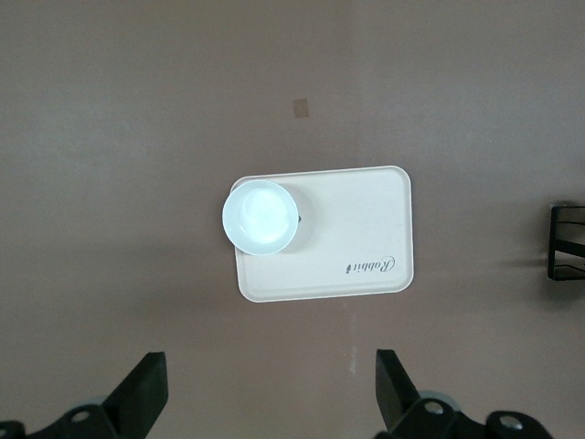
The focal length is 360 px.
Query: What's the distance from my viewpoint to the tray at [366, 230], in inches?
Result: 24.1 inches
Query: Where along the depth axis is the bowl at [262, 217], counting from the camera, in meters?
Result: 0.592 meters
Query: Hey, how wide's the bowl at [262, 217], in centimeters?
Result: 12.1 centimeters
